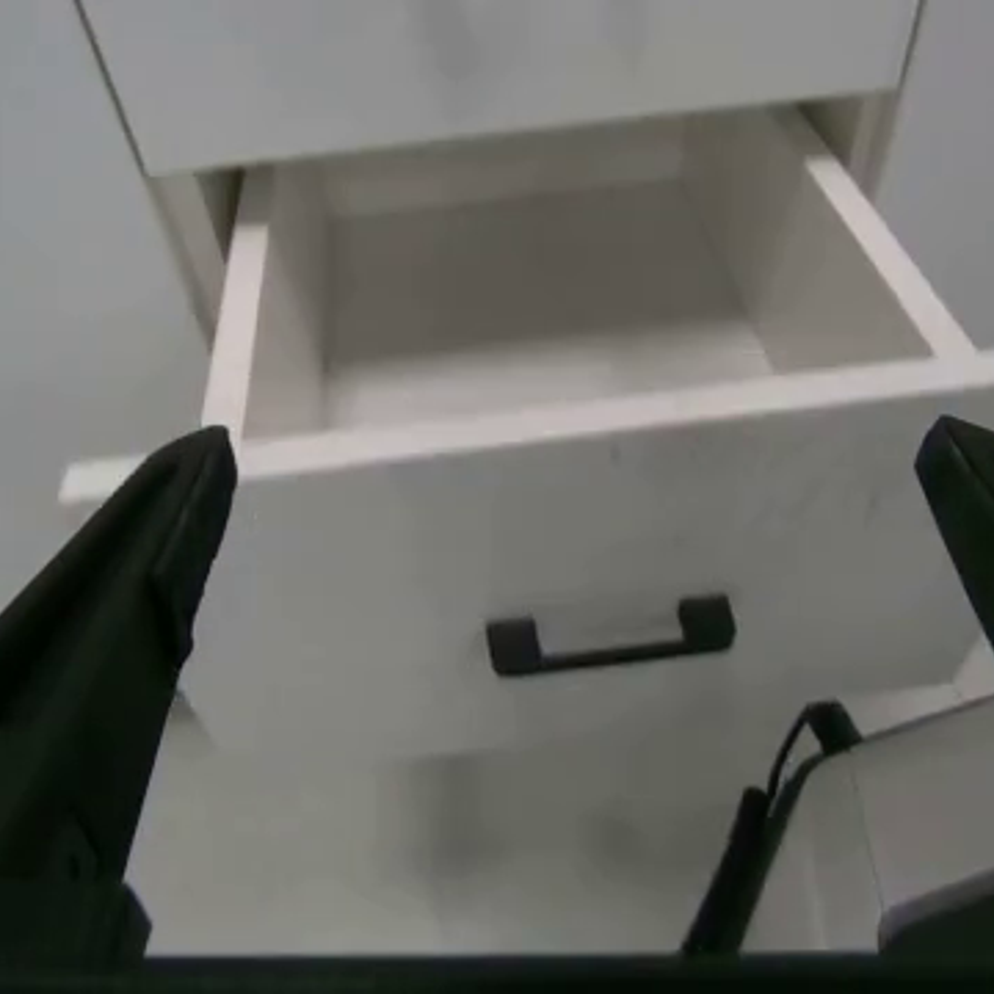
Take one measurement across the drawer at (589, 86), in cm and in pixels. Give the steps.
Real span ≈ 36.9 cm
Edge pixels: (114, 86), (893, 86)
Span in pixels = 893 - 114 = 779 px
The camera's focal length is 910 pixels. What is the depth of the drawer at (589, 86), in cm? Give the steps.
Depth = focal length · real span / span in pixels = 910 · 36.9 / 779 = 43.1 cm
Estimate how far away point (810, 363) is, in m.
0.513
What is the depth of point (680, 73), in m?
0.428
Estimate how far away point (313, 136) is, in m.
0.427
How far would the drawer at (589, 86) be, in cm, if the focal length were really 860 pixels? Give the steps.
Depth = focal length · real span / span in pixels = 860 · 36.9 / 779 = 40.7 cm
